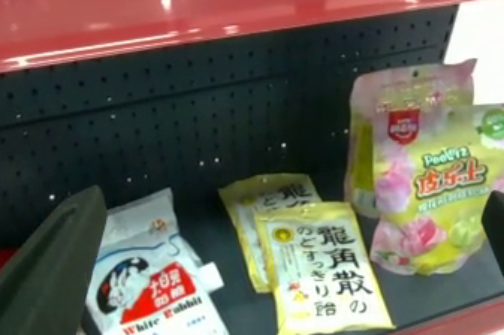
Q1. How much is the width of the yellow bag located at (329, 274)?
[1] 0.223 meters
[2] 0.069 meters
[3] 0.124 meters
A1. [3]

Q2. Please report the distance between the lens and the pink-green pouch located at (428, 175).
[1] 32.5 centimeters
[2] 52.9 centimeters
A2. [2]

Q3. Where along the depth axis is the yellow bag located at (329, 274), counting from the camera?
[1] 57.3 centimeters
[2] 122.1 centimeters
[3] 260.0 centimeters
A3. [1]

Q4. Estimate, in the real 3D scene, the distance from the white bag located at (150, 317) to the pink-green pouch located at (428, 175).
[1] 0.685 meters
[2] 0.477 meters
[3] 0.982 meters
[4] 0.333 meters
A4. [4]

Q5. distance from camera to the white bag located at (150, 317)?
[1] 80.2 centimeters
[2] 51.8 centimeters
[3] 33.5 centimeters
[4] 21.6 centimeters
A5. [2]

